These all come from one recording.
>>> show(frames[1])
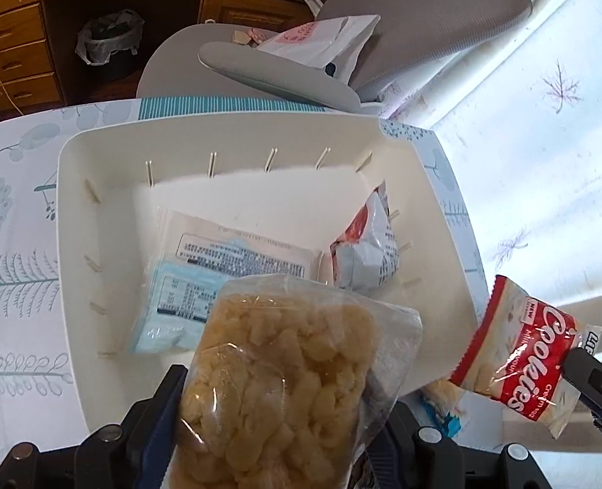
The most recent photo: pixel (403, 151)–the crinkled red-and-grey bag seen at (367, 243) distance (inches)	5
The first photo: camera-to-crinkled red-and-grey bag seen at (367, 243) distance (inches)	10
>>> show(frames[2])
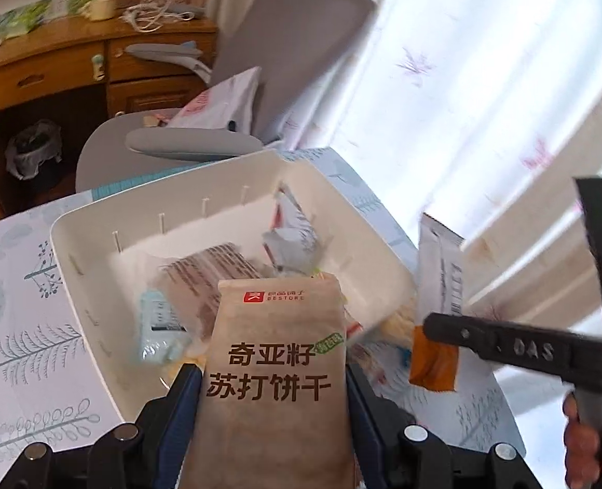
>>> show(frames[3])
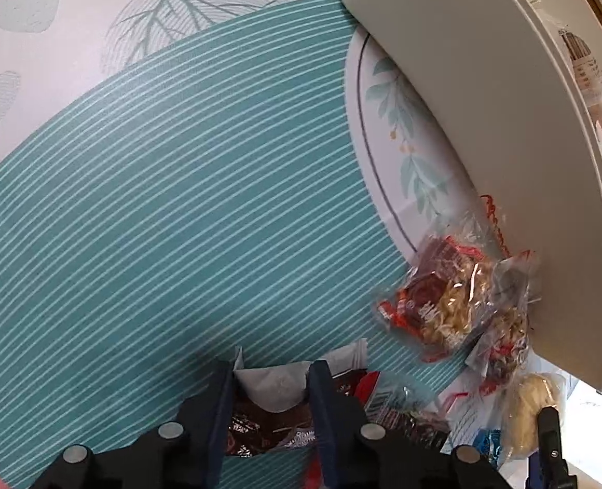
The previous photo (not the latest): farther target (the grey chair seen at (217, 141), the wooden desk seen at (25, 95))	wooden desk
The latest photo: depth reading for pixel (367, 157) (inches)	5
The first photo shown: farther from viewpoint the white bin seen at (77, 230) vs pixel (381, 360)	white bin seen at (77, 230)
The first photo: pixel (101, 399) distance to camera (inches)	6
